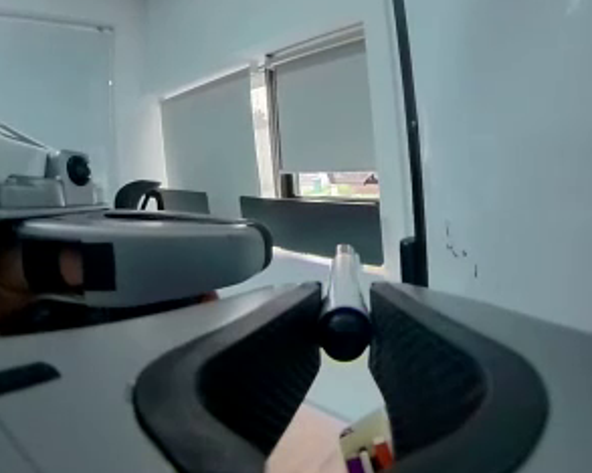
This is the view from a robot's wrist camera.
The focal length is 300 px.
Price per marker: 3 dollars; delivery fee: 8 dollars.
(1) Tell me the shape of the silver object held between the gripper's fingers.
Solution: It is cylindrical.
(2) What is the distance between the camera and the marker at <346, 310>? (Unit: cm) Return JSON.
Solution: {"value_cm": 10.5}
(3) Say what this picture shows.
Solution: It shows a close view of a gripper holding a shiny silver object in a white-walled room with windows.
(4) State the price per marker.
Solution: The price per marker is 3 dollars.
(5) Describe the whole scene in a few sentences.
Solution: A gripper with dark, ridged fingers holds a shiny silver object with a dark rounded end inside a pale room. Behind it are windows with blinds mostly lowered, and grey and white equipment is on the left. Some colourful items are partly visible at the bottom between the fingers.
